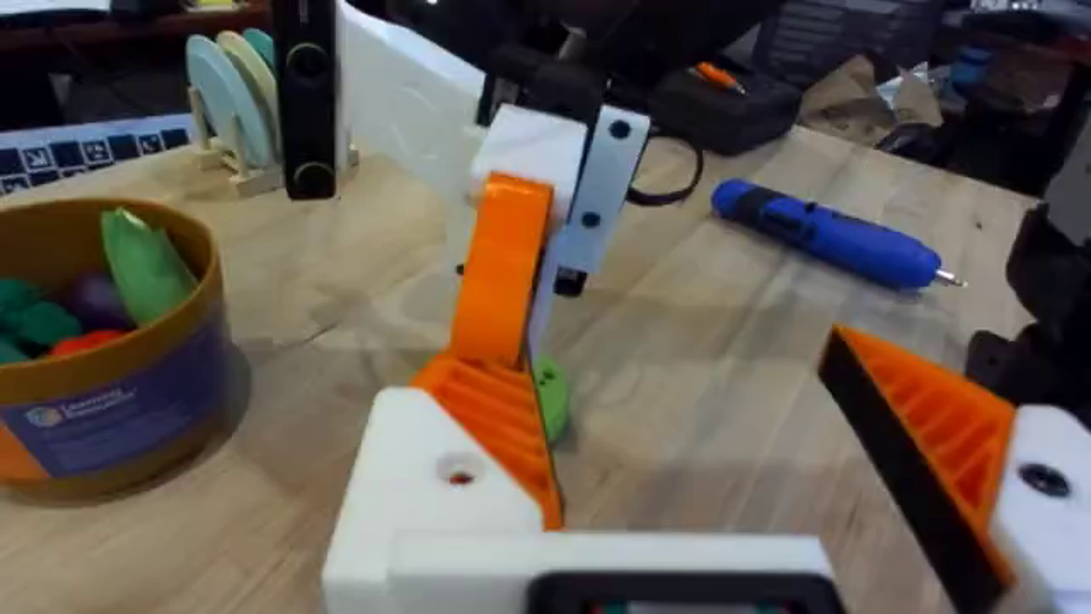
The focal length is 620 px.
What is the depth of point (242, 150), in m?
0.545
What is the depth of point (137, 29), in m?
1.240
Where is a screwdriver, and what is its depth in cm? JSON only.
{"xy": [865, 248], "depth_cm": 54.2}
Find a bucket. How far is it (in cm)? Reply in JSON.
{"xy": [111, 410], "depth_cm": 27.0}
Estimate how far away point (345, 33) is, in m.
0.283
